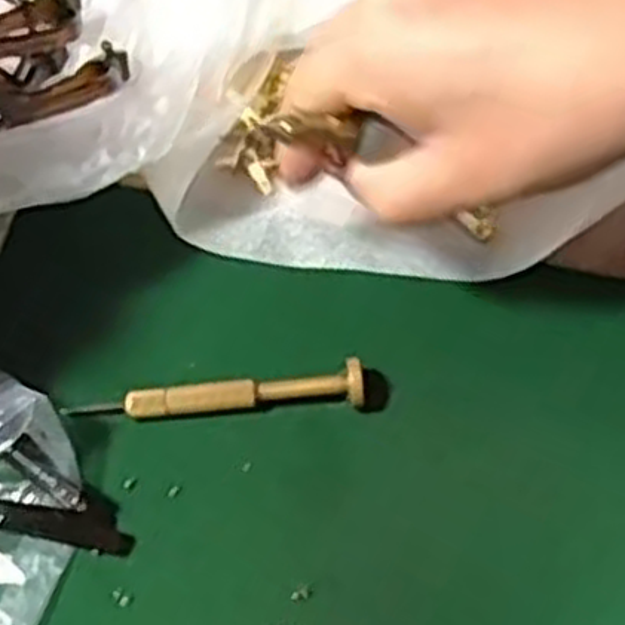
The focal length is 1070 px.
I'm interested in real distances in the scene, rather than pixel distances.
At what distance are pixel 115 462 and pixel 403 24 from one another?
0.502 feet

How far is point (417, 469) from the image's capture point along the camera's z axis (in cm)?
33.1

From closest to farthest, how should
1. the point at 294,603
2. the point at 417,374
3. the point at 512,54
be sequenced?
the point at 512,54 → the point at 294,603 → the point at 417,374

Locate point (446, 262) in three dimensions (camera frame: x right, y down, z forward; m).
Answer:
(0.044, -0.016, 0.363)

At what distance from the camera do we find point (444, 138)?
279mm

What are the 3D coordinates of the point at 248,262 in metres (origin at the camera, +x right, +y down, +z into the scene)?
(-0.022, -0.017, 0.361)

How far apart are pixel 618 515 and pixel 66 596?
167mm

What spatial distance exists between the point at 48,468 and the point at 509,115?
163 millimetres

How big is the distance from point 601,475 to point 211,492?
12.0 centimetres

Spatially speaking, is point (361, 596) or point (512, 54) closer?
point (512, 54)

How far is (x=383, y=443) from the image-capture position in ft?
1.10

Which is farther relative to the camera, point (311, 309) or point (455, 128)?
point (311, 309)

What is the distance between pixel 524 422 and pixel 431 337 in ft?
0.13

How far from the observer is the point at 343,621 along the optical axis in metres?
0.31

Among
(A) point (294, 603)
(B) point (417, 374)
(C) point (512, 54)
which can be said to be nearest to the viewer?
(C) point (512, 54)

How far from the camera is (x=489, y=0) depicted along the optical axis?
10.76 inches

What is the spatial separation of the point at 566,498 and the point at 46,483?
15.7cm

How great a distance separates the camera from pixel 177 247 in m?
0.36

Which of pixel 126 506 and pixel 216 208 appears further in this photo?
pixel 216 208

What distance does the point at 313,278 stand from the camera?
36.0 centimetres

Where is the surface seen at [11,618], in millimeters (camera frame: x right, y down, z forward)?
(-88, 89, 302)

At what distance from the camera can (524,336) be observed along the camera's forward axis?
35.4 cm

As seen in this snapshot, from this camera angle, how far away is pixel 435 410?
34.1 cm
